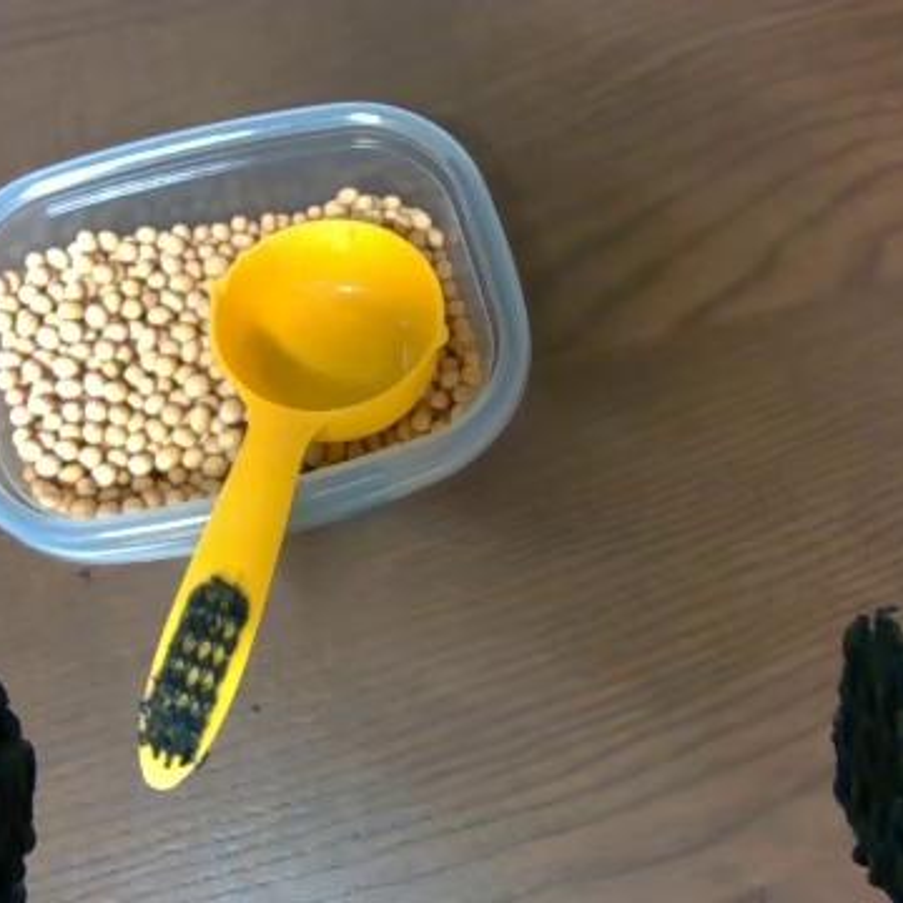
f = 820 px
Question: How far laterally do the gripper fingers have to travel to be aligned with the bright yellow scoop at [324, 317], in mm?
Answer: It's 25 millimeters to the left.

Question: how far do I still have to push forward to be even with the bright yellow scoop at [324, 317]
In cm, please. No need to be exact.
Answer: About 17 centimeters along the axis.

